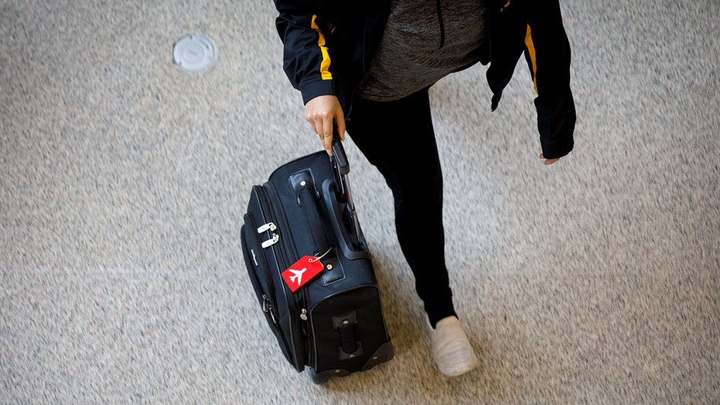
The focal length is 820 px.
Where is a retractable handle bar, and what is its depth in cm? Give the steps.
Pixel: (345, 185)
Opposite edges: (336, 133), (358, 246)
Span in pixels = sqrt((358 - 336)^2 + (246 - 133)^2) = 115 px
Actual span: about 25.7 cm
Depth = focal length * actual span / span in pixels = 820 * 25.7 / 115 = 183.3 cm
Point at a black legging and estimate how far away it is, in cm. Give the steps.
Pixel: (409, 187)
Opposite edges: (388, 103), (444, 317)
Span in pixels = sqrt((444 - 388)^2 + (317 - 103)^2) = 221 px
Actual span: about 51.1 cm
Depth = focal length * actual span / span in pixels = 820 * 51.1 / 221 = 189.6 cm
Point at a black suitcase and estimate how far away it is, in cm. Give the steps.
Pixel: (345, 269)
Opposite edges: (289, 162), (340, 375)
Span in pixels = sqrt((340 - 289)^2 + (375 - 162)^2) = 219 px
Actual span: about 53.5 cm
Depth = focal length * actual span / span in pixels = 820 * 53.5 / 219 = 200.3 cm
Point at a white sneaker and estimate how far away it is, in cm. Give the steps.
Pixel: (452, 348)
Opposite edges: (443, 318), (460, 374)
Span in pixels = sqrt((460 - 443)^2 + (374 - 318)^2) = 59 px
Actual span: about 15.3 cm
Depth = focal length * actual span / span in pixels = 820 * 15.3 / 59 = 212.6 cm
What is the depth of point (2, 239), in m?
2.369
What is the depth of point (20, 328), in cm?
225.9
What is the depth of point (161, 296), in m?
2.284
